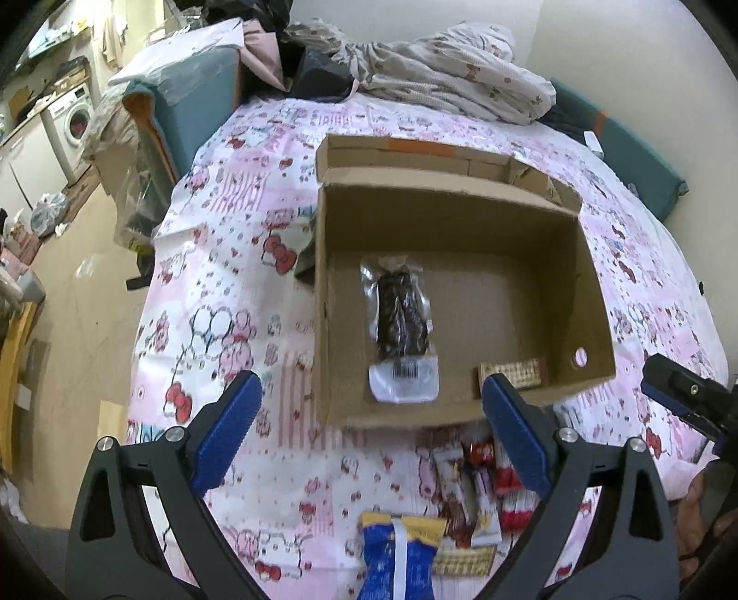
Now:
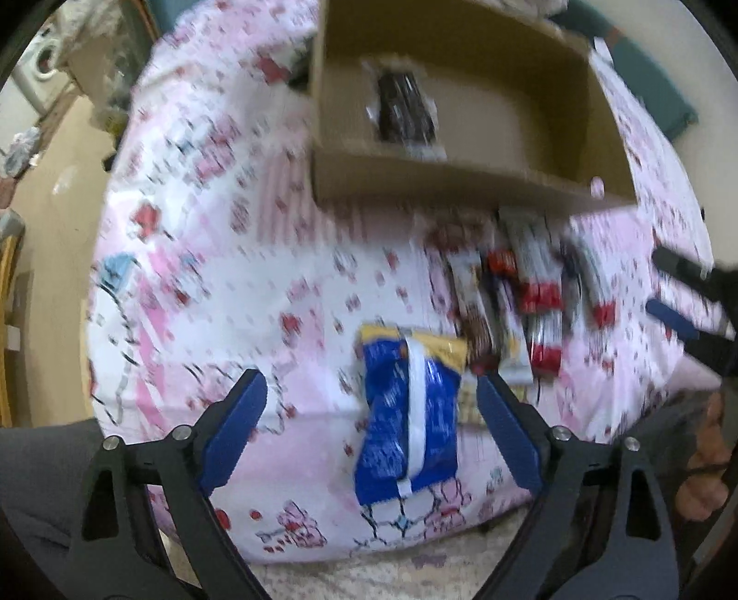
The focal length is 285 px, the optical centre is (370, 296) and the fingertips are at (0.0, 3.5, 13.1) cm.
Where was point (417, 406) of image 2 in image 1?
[399, 570]
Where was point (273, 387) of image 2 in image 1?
[294, 549]
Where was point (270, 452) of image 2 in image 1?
[291, 589]
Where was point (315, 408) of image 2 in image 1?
[326, 564]
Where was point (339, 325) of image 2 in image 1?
[345, 511]
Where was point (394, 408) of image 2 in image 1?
[383, 570]
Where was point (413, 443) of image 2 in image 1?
[396, 592]
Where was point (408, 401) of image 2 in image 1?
[394, 566]
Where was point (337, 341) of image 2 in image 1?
[343, 522]
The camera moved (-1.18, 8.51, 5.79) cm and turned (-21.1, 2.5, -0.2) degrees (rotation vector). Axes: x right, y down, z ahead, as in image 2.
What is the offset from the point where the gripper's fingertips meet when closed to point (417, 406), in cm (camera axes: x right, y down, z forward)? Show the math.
Same point in image 1: (399, 570)
Lens distortion: too large to triangulate
Estimated depth ≈ 14.8 cm
Right of the camera ≈ 2.6 cm
Down from the camera ≈ 6.1 cm
From the fingertips = (right, down, depth) - fingertips = (2.6, 6.1, 14.8) - (0.0, 3.5, 13.1) = (2.6, 2.6, 1.7) cm
Between the fingers? no
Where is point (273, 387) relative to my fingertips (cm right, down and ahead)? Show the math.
Same point in image 1: (294, 549)
Lens distortion: too large to triangulate
Estimated depth ≈ 17.1 cm
Right of the camera ≈ -6.4 cm
Down from the camera ≈ 5.9 cm
From the fingertips = (right, down, depth) - fingertips = (-6.4, 5.9, 17.1) - (0.0, 3.5, 13.1) = (-6.4, 2.4, 4.0) cm
Between the fingers? no
